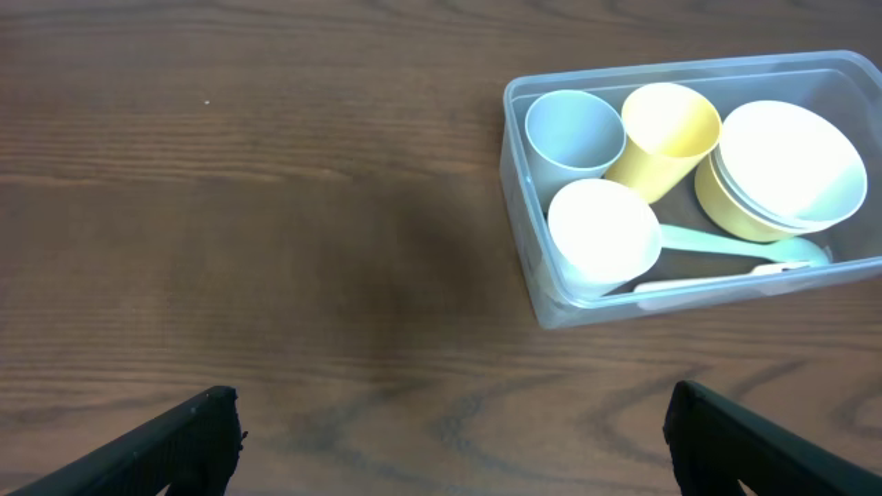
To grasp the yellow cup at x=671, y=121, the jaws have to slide right.
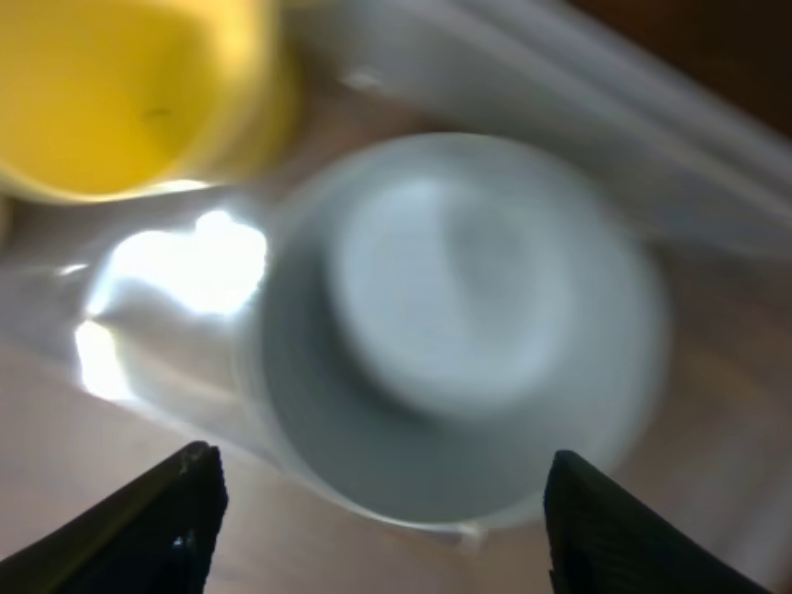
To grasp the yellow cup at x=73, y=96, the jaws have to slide left.
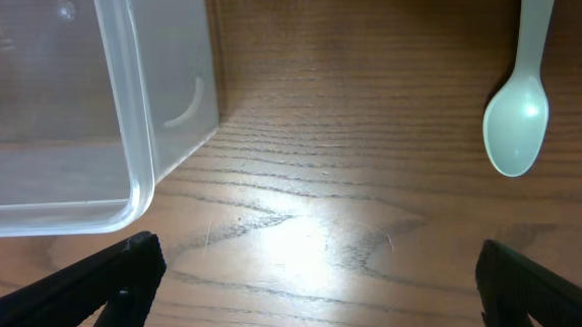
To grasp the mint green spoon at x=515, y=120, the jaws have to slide right.
